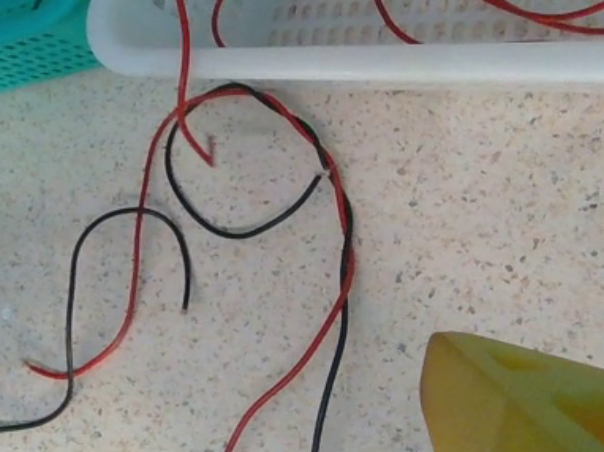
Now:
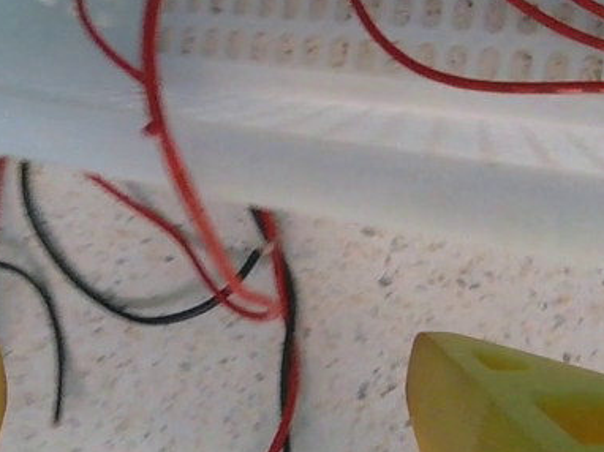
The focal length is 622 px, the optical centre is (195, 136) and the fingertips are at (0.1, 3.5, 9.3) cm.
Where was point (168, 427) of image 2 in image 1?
[262, 316]
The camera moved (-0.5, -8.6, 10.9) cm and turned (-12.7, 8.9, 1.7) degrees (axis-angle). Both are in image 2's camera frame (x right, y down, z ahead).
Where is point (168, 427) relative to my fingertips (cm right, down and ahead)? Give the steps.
Match in image 1: (262, 316)
Lens distortion: small
With the camera's turn undone = (262, 316) rotated by (12.7, -8.9, -1.7) degrees = (167, 172)
Parallax in y = 172 - 427 = -255 px
Pixels from centre = 172 - 136 = 36 px
Depth = (focal length * move down - pixels from centre * move ahead) / parallax = (622 * (-8.6) - 36 * 10.9) / (-255) = (-5349.2 - 392.4) / (-255) = -5741.6 / (-255) = 22.5 cm
Right of the camera = (x - centre x) * depth / focal length = (168 - 195) * 22.5 / 622 = -1.0 cm
Down from the camera = (y - centre y) * depth / focal length = (427 - 136) * 22.5 / 622 = 10.5 cm
From the fingertips = (right, down, depth) - fingertips = (-1.0, 10.5, 22.5) - (0.1, 3.5, 9.3) = (-1.1, 7.0, 13.2) cm
Between the fingers? no
